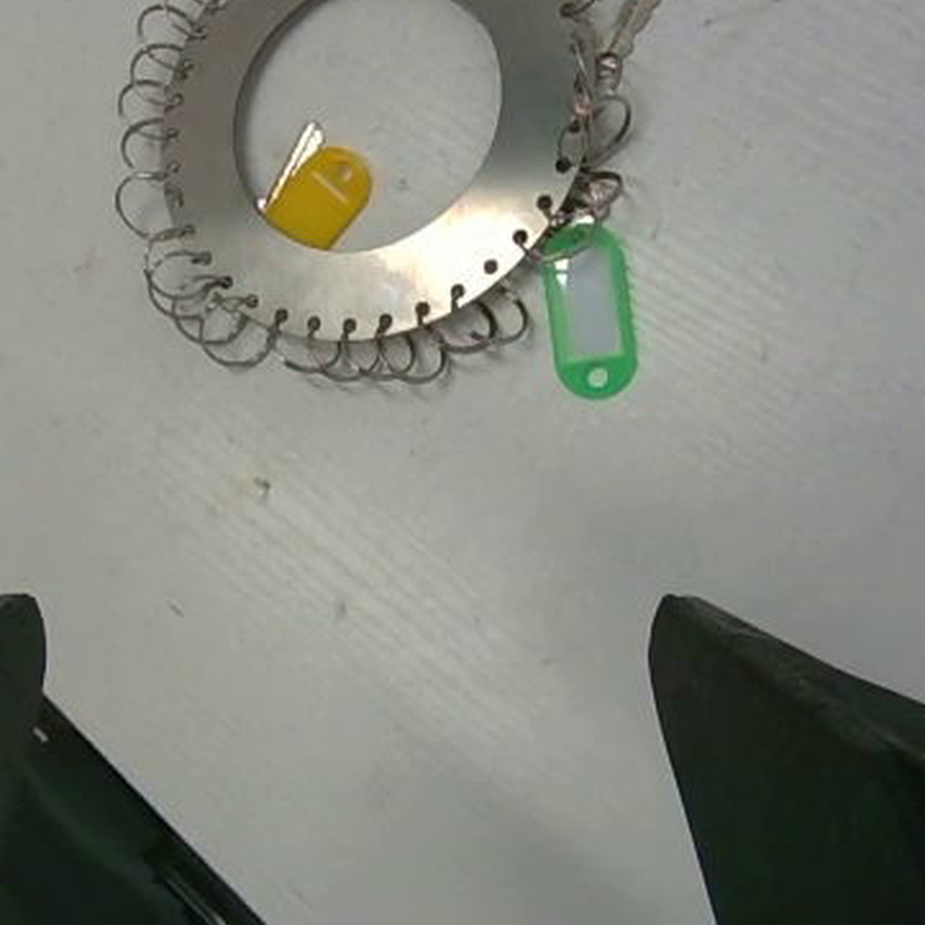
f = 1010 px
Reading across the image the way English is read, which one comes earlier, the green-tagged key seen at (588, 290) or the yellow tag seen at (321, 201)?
the yellow tag
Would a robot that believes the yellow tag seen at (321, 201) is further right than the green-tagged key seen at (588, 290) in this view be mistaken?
yes
